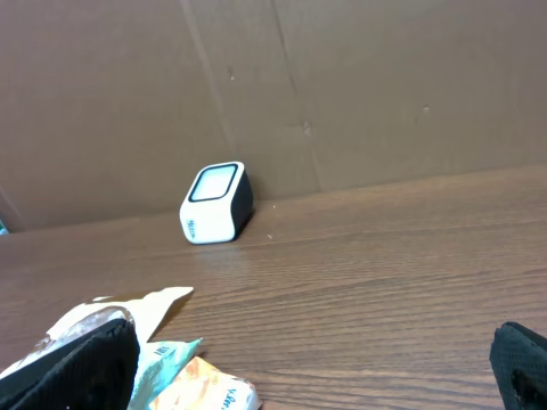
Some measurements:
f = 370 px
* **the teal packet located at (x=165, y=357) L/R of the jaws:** Left
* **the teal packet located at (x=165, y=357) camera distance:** 33.9 cm
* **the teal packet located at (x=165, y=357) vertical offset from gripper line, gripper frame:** Down: 19.8 cm
